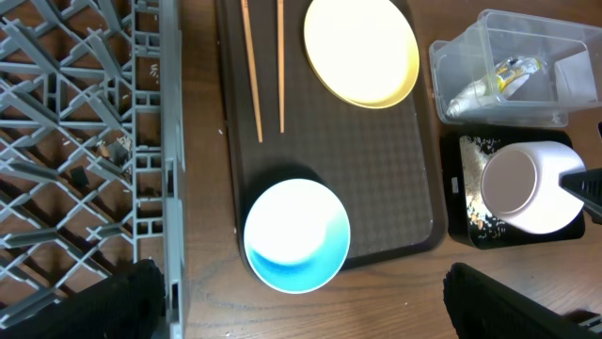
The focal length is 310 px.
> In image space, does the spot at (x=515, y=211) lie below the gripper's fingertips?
No.
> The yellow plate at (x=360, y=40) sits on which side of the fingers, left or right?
Right.
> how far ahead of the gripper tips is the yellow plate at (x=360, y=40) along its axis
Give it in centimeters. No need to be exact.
About 41 cm.
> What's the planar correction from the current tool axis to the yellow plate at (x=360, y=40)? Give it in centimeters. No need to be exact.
Right 8 cm, up 5 cm.
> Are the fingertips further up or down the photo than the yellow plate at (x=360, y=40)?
Down.
